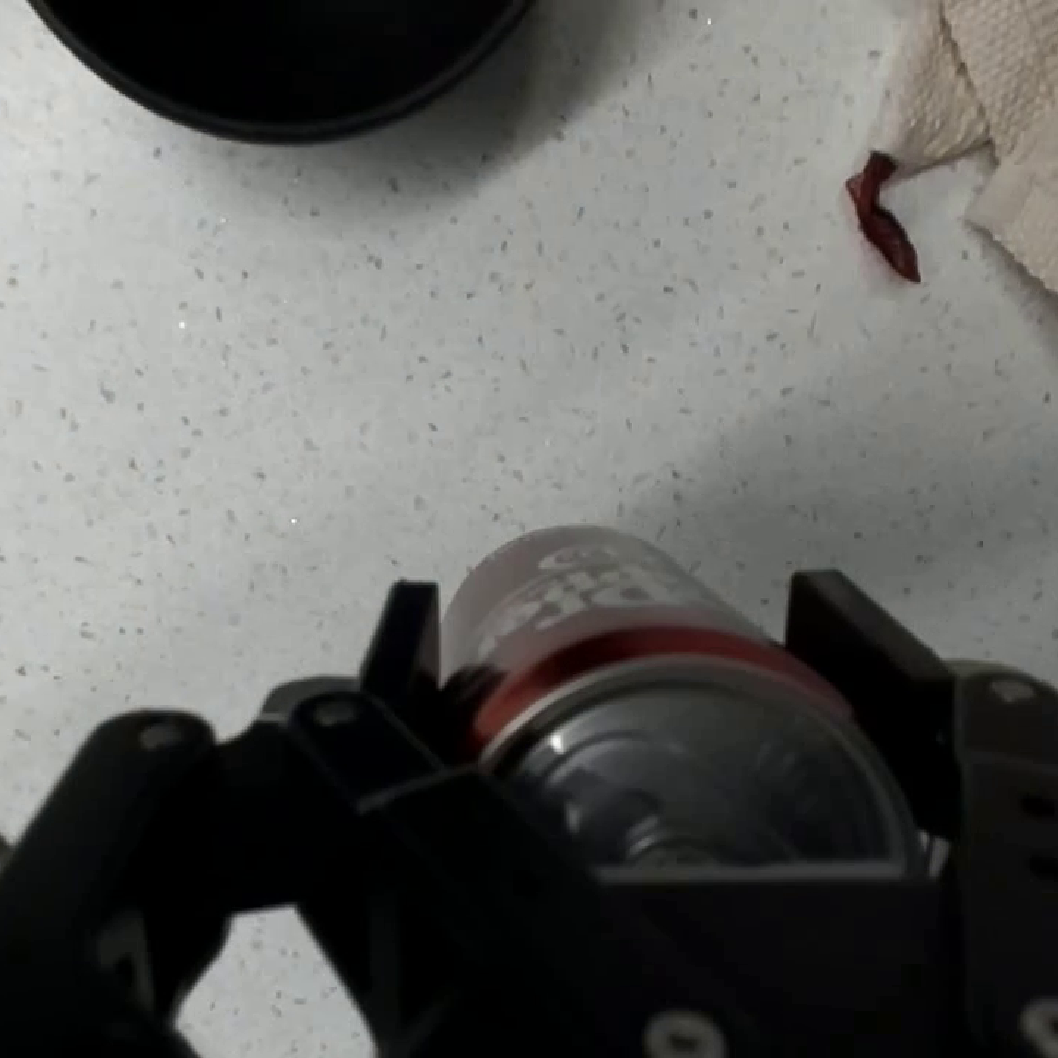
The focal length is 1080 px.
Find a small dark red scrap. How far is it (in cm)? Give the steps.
Pixel: (882, 219)
Edge pixels: (868, 157), (890, 268)
Span in pixels = √((890 − 868)² + (268 − 157)²) = 113 px
Actual span ≈ 3.0 cm
Depth = focal length × actual span ÷ span in pixels = 1080 × 3.0 ÷ 113 = 28.7 cm
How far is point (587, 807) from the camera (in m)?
0.13
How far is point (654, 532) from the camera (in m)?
0.31
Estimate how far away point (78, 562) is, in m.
0.30
